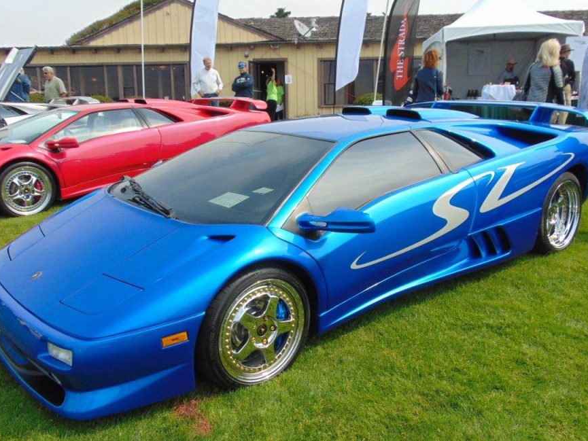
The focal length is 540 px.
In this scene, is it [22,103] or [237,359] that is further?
[22,103]

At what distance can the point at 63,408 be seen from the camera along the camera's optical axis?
2.06 meters

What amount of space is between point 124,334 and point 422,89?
6683 millimetres

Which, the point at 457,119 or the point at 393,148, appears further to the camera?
the point at 457,119

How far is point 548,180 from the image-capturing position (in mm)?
3736

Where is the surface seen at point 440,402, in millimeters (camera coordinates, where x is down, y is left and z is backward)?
(779, -627, -2318)

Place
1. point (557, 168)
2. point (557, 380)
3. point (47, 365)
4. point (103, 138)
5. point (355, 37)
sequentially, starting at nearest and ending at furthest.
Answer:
point (47, 365) < point (557, 380) < point (557, 168) < point (103, 138) < point (355, 37)

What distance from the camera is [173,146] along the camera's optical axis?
636 cm

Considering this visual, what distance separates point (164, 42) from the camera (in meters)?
18.6

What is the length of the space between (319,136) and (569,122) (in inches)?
175

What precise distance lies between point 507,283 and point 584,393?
1.21m

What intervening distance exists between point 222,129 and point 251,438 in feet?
17.0

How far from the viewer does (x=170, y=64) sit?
1766cm

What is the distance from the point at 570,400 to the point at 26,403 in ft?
7.61

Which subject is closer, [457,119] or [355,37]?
[457,119]

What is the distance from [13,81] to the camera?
10218 millimetres

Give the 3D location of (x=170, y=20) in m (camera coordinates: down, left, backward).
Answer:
(-6.96, 4.30, -18.72)

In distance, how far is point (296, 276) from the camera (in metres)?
2.49

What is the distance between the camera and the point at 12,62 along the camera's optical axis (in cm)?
1080

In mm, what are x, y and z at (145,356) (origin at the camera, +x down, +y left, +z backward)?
(522, 569, -2069)

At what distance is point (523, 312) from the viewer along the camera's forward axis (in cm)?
312

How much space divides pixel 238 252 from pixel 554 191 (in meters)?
2.56

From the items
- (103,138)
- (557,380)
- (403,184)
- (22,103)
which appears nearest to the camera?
(557,380)
